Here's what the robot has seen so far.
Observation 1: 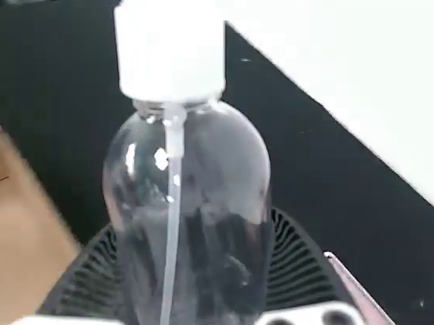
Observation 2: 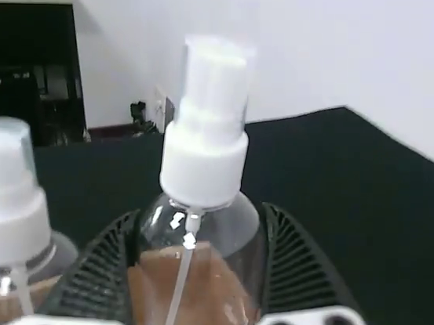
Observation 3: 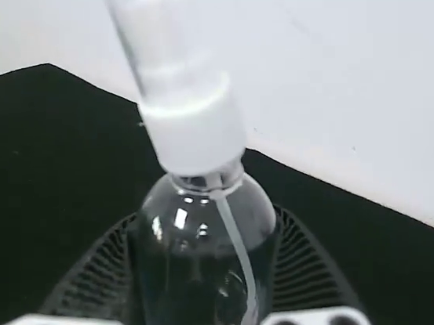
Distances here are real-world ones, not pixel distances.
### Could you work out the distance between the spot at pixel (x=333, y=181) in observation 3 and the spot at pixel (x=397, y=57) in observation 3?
I get 11 cm.

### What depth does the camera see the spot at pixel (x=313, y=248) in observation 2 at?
The spot at pixel (x=313, y=248) in observation 2 sits about 10 cm away.

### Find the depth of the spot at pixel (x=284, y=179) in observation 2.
Maybe 35 cm.

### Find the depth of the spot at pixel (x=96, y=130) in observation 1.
Its depth is about 32 cm.

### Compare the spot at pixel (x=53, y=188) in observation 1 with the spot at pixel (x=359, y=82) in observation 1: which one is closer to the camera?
Closer: the spot at pixel (x=53, y=188) in observation 1

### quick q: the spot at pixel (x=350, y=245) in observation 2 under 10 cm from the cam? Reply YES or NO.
NO

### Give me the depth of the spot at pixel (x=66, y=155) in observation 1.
The depth is 30 cm.

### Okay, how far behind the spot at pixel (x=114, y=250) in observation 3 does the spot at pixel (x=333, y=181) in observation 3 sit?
That's about 19 cm.

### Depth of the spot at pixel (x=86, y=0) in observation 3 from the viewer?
Somewhere near 36 cm.

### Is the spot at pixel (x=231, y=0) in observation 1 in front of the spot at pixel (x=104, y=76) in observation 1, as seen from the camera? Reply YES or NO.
NO

